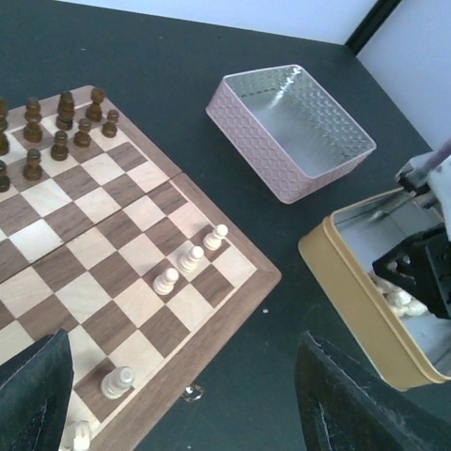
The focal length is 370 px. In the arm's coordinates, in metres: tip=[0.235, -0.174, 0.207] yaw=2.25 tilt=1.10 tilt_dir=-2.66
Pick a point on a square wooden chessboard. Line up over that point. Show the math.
Square wooden chessboard: at (65, 251)
Where the gripper would land: (94, 425)
Error right in the image ≈ -0.036 m
Error up in the image ≈ 0.123 m
Image right, in the arm's axes = (cos(yaw), sin(yaw)) = (cos(2.25), sin(2.25)) = (-0.628, 0.778)
Image up, in the arm's axes = (-sin(yaw), cos(yaw)) = (-0.778, -0.628)
Move = error right × image right + error up × image up = -0.036 × (-0.628, 0.778) + 0.123 × (-0.778, -0.628) = (-0.073, -0.105) m
Target = tip + move = (0.235, -0.174) + (-0.073, -0.105) = (0.162, -0.279) m
Distance to move = √((-0.073)² + (-0.105)²) = 0.128 m
Lined up to begin with (within 0.02 m)? 0.128 ≥ 0.02, so no
